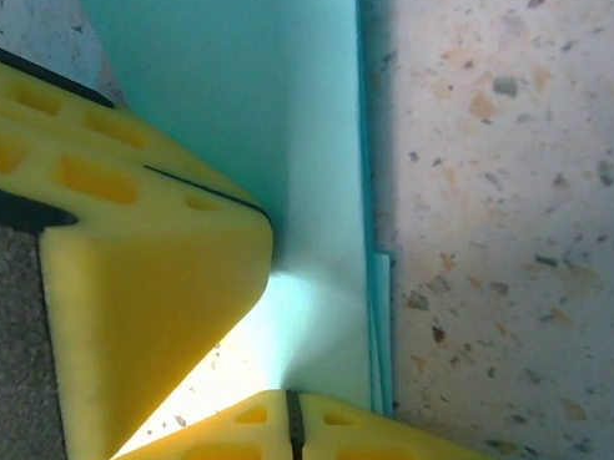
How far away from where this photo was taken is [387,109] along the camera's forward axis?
67 millimetres

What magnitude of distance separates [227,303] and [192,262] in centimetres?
1.3

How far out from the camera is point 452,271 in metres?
0.068

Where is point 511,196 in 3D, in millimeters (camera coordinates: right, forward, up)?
(25, 61, 4)

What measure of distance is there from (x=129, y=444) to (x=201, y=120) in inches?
3.82

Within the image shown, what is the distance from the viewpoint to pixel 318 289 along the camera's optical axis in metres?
0.080

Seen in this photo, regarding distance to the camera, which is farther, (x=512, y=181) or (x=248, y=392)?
(x=248, y=392)

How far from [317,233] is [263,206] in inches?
0.42

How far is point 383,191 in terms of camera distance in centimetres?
7.1

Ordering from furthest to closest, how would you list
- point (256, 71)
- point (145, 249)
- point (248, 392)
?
point (248, 392)
point (256, 71)
point (145, 249)

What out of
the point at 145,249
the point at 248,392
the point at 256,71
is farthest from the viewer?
the point at 248,392

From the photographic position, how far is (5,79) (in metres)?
0.072

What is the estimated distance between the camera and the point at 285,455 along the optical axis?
0.066 m

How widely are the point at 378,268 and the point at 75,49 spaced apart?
7.7 cm

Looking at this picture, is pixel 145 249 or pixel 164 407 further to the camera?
pixel 164 407

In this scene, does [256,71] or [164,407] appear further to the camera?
[164,407]

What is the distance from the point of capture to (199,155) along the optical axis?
0.085 m

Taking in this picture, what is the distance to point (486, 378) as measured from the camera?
0.230ft

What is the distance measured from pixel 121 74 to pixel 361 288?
0.059 m

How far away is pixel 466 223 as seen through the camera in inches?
2.58

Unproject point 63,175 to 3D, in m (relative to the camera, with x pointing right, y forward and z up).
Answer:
(-0.030, 0.059, 0.007)

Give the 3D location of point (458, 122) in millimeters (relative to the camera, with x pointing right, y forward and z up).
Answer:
(19, 62, 14)
